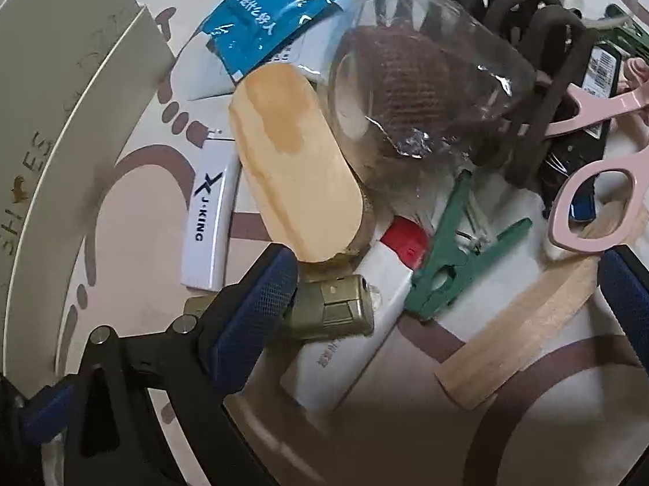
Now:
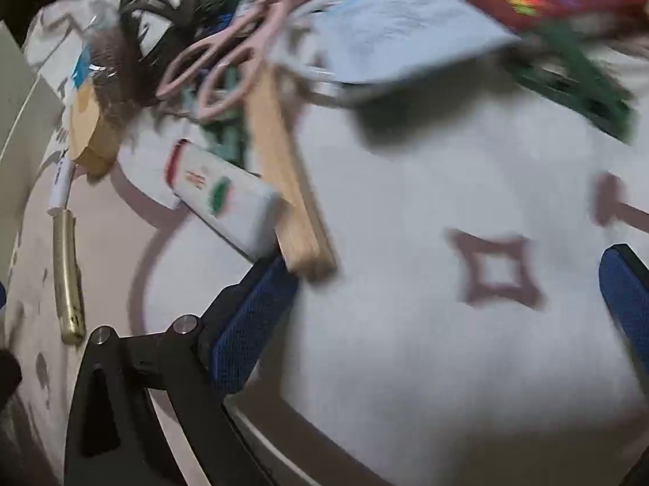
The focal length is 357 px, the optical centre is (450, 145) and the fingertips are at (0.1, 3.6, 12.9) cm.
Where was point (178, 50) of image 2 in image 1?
[544, 123]
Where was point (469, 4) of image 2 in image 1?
out of view
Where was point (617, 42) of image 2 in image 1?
out of view
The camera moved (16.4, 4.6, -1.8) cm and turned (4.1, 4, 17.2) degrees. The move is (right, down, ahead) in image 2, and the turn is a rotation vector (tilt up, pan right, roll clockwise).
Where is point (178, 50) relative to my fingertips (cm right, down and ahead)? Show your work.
In image 1: (544, 123)
Lens distortion: too large to triangulate
Depth by eye: about 14.1 cm
Right of the camera: about -14.2 cm
Down from the camera: about -5.0 cm
From the fingertips = (right, down, depth) - fingertips = (-14.2, -5.0, 14.1) - (0.1, 3.6, 12.9) = (-14.3, -8.6, 1.2) cm
Between the fingers? no
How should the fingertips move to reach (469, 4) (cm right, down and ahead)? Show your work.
In image 1: out of view, so can't triangulate
Depth by eye: about 13.7 cm
Right of the camera: about 0.8 cm
Down from the camera: about -5.8 cm
From the fingertips = (right, down, depth) - fingertips = (0.8, -5.8, 13.7) - (0.1, 3.6, 12.9) = (0.7, -9.4, 0.8) cm
Between the fingers? no
